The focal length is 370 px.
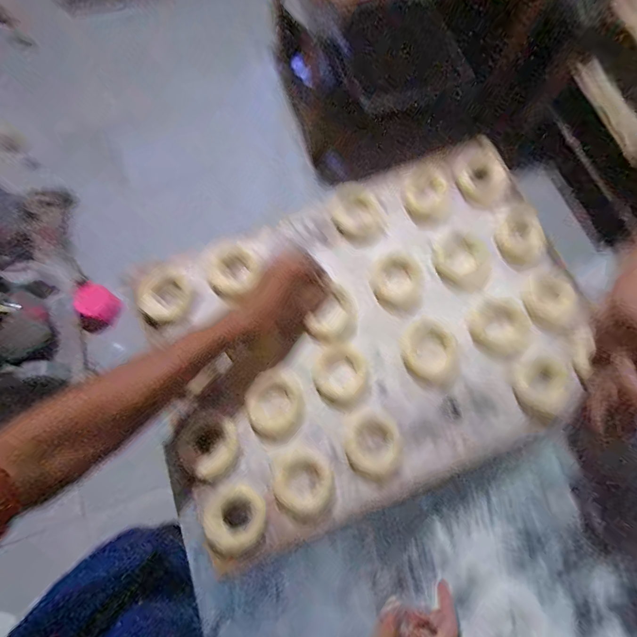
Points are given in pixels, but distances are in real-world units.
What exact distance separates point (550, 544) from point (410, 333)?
31.1 centimetres

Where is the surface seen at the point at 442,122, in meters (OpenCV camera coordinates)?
(0.187, -0.296, 0.554)

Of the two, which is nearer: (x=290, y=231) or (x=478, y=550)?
(x=478, y=550)

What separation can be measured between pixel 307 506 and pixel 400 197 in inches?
17.84

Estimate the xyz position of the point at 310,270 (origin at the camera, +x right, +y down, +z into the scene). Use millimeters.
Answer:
(-11, -66, 504)

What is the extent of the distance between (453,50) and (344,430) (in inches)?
21.23

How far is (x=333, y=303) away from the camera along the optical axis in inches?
19.89

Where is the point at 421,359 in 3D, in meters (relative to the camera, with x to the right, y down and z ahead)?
(0.137, 0.054, 0.486)

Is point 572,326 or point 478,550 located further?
point 572,326

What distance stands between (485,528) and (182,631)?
382 millimetres

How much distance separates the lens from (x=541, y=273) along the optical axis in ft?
1.746

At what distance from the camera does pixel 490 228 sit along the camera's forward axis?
1.840ft

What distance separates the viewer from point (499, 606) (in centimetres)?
43.3

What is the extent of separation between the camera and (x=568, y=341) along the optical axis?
498 mm

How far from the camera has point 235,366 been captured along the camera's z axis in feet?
1.548

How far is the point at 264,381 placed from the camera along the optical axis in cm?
47.9

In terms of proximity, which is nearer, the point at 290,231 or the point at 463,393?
the point at 463,393

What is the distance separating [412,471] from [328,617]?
193 mm

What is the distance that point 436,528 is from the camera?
454 mm

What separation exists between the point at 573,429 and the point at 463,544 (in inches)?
8.17

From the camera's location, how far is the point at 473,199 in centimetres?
57.0
